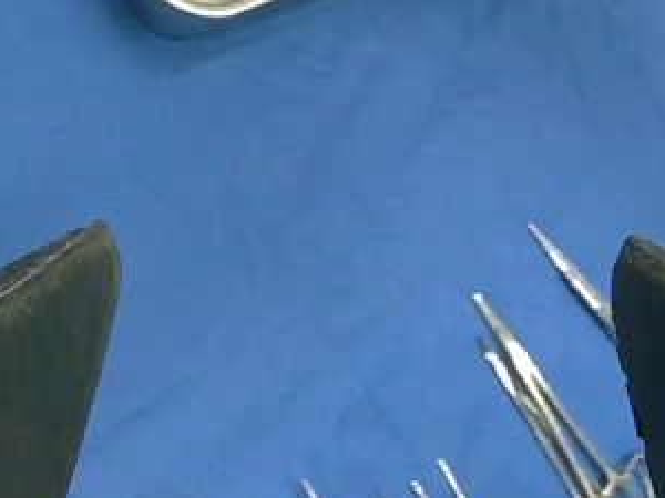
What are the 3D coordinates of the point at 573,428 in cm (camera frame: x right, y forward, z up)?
(11.5, 42.2, -8.5)

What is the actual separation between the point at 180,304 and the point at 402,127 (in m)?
0.14

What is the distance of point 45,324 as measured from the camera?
0.12 m

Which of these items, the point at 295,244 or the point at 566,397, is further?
the point at 566,397

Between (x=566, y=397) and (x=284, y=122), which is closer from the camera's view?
(x=284, y=122)

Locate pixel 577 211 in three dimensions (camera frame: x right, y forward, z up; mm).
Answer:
(127, 447, 20)

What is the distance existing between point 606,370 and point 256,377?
18.4 cm

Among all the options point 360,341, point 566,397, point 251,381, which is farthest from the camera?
point 566,397

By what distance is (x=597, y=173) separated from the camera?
45.7 cm

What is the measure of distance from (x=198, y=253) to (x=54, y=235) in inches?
2.22

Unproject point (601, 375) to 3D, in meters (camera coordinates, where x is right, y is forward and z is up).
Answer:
(0.134, 0.435, -0.062)

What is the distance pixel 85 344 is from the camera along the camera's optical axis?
0.456 feet

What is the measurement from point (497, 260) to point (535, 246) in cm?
2.5

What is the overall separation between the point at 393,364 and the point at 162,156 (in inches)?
5.26

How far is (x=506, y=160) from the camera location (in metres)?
0.43

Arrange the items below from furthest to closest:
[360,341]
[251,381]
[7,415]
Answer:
[360,341] > [251,381] > [7,415]

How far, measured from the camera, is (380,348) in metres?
0.39

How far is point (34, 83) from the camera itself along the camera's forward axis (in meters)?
0.34

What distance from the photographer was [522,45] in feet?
1.48

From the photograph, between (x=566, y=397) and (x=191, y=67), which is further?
(x=566, y=397)

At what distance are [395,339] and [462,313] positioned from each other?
1.50 inches

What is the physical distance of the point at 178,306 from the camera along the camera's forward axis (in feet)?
1.16

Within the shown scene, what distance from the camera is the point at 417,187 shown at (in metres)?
0.41
